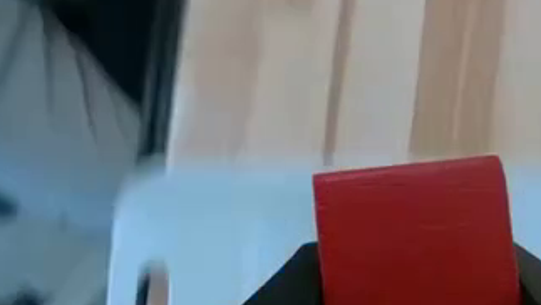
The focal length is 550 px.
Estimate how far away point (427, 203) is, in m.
0.08
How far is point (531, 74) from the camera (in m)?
0.23
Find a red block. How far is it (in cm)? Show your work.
Location: (417, 257)
Endpoints: (322, 267), (513, 246)
Span in the image = √((513 − 322)² + (267 − 246)²) = 192 px
Actual span ≈ 2.9 cm
Distance from the camera = focal length × actual span / span in the image = 550 × 2.9 / 192 = 8.3 cm
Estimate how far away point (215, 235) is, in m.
0.20
